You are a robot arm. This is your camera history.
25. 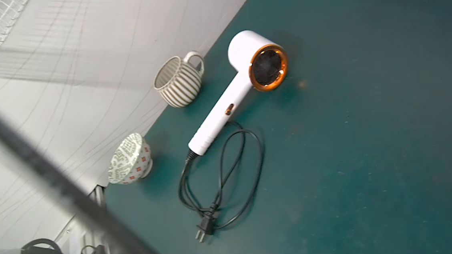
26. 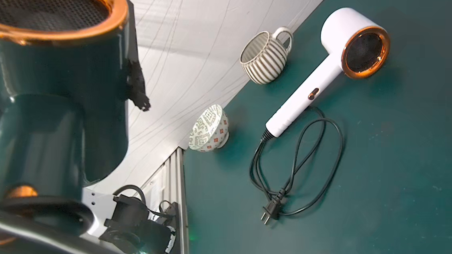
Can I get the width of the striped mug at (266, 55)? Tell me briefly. Width-wise, the striped mug at (266, 55) comes in at 13.6 centimeters.
